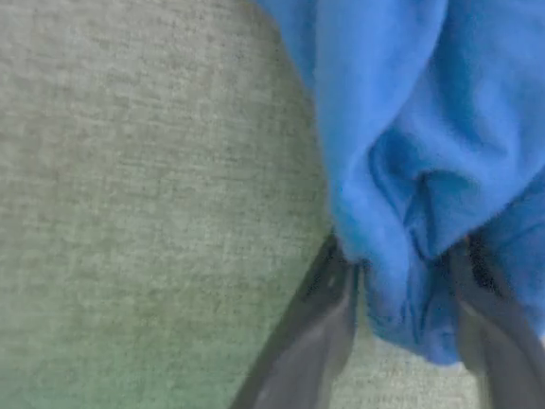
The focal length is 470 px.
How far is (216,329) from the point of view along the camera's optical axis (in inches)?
3.95

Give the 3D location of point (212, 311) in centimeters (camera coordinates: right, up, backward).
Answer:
(-1.2, -2.2, -10.0)

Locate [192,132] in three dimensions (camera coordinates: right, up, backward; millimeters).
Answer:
(-15, 15, -98)

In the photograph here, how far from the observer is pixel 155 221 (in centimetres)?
9.7

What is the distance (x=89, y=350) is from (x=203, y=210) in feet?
0.11

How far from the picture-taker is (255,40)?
0.328ft

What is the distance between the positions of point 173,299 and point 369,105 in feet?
0.18

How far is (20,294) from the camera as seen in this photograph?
93mm

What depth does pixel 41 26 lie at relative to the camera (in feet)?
0.30

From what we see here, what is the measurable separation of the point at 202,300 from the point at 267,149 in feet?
0.11

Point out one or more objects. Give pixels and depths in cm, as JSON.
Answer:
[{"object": "garment", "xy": [539, 67], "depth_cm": 8.4}]

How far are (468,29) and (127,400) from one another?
9.9cm

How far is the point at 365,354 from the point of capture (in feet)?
0.35

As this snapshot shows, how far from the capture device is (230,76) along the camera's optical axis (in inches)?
3.89

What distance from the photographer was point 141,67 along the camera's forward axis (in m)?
0.10
